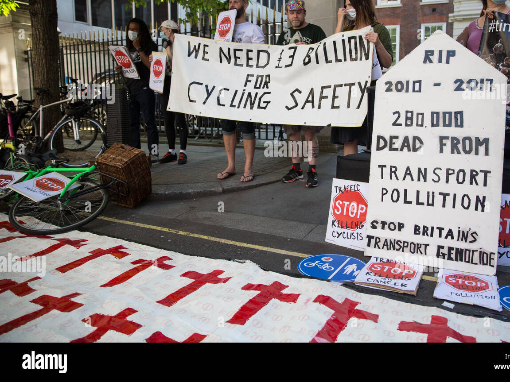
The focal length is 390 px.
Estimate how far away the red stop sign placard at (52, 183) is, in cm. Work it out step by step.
Endpoints: (35, 182), (65, 185)
True span ≈ 31.1 cm
Span in pixels = √((65 − 35)² + (185 − 182)²) = 30 px
Depth = focal length × true span ÷ span in pixels = 390 × 31.1 ÷ 30 = 404.3 cm
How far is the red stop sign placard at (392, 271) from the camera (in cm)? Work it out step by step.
Endpoints: (368, 266), (416, 273)
True span ≈ 35.8 cm
Span in pixels = √((416 − 368)² + (273 − 266)²) = 49 px
Depth = focal length × true span ÷ span in pixels = 390 × 35.8 ÷ 49 = 284.9 cm
